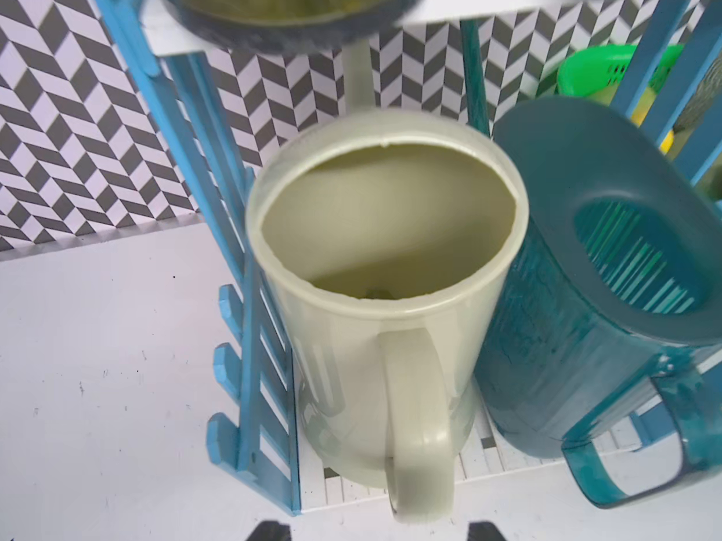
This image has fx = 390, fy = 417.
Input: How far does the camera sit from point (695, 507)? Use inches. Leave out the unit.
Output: 12
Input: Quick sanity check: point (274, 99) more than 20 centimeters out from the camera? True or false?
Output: true
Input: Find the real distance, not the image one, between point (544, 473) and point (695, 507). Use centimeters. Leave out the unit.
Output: 11
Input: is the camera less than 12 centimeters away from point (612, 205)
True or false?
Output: false
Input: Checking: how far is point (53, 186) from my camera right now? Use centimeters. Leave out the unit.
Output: 45
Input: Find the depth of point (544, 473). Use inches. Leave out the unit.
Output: 12
